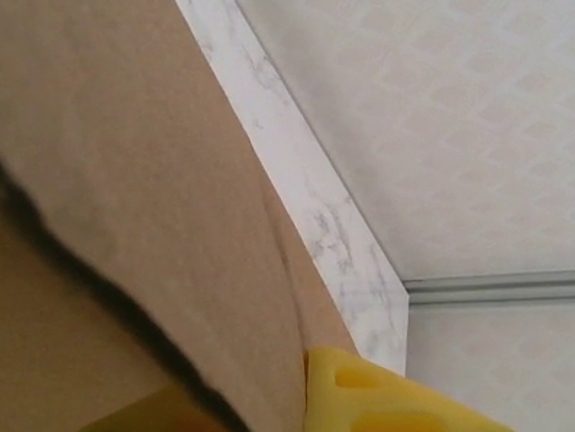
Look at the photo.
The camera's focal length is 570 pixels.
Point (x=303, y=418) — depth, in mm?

around 73 millimeters

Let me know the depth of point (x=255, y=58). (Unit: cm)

around 43.3 centimeters

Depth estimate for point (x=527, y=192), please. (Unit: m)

around 0.606 meters

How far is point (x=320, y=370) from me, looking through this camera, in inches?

around 3.2 inches

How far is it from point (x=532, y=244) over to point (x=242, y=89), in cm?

around 46.0 centimeters

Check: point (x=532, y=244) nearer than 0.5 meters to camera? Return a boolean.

false

